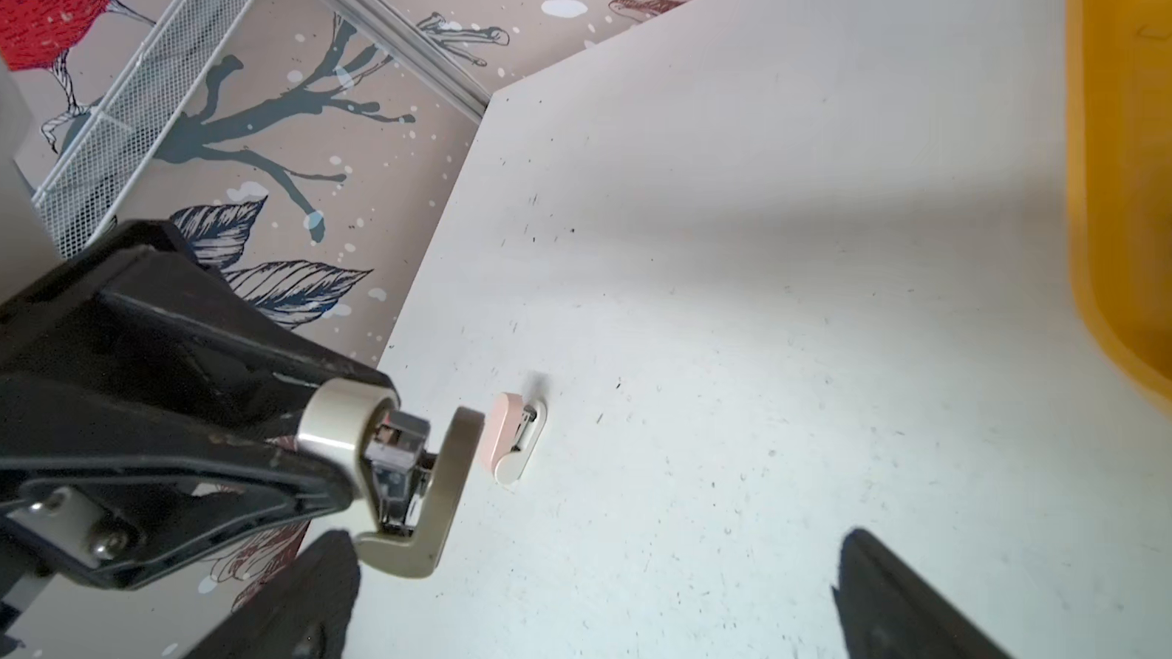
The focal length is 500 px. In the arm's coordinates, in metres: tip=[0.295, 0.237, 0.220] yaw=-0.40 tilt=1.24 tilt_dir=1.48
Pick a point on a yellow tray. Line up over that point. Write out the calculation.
Yellow tray: pixel (1171, 50)
Spot straight below the gripper: (903, 619)
Offset right in the image: about 0.192 m
Offset up in the image: about 0.199 m
Image right, in the arm's axes = (cos(yaw), sin(yaw)) = (cos(-0.40), sin(-0.40)) = (0.921, -0.389)
Image up, in the arm's axes = (-sin(yaw), cos(yaw)) = (0.389, 0.921)
Move = offset right * image right + offset up * image up = 0.192 * (0.921, -0.389) + 0.199 * (0.389, 0.921) = (0.254, 0.109) m
Target = tip + move = (0.295, 0.237) + (0.254, 0.109) = (0.549, 0.346) m
Distance to move = sqrt(0.254^2 + 0.109^2) = 0.276 m
Lined up before moving (within 0.02 m)? 0.276 >= 0.02, so no
